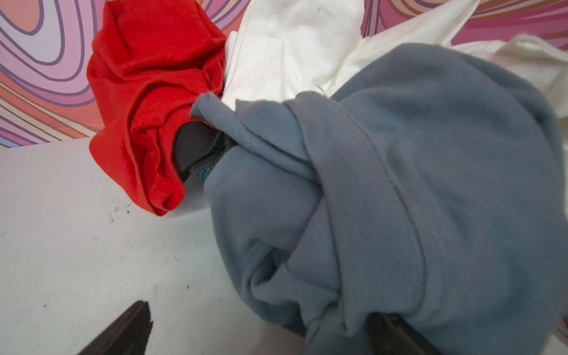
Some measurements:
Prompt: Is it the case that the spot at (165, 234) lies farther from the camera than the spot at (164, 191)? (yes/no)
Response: yes

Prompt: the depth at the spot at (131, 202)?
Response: 24.2 cm

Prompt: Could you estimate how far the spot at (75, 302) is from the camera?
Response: 16.1 cm

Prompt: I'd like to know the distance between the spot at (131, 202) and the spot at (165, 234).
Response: 6.6 cm

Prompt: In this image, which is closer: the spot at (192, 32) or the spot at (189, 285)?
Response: the spot at (189, 285)

